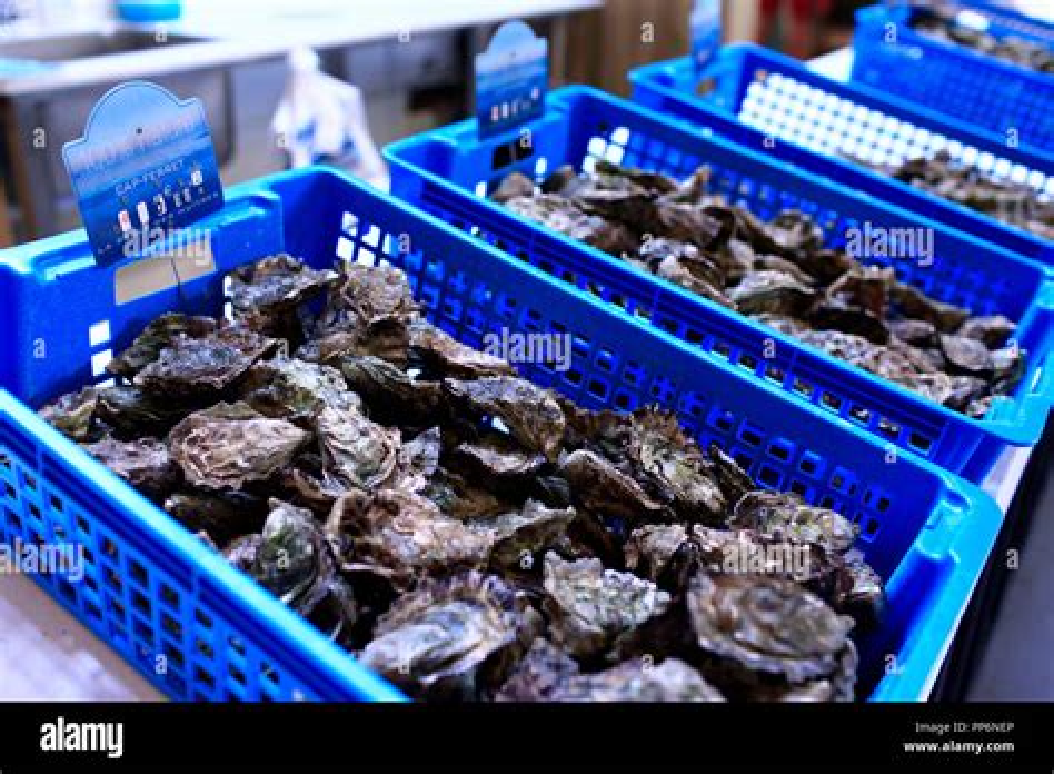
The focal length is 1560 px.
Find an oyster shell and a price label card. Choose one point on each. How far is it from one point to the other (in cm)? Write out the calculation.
Oyster shell: at (639, 683), depth ≈ 89.8 cm
Price label card: at (143, 170), depth ≈ 113.2 cm
Difference in the image plane ≈ 47.4 cm
Depth difference = 113.2 - 89.8 = 23.4 cm
Straight-line distance = sqrt(difference in the image plane^2 + depth difference^2) = sqrt(47.4^2 + 23.4^2) = 52.9 cm
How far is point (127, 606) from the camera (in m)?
0.947
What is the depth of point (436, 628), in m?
0.944
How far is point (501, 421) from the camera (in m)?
1.142
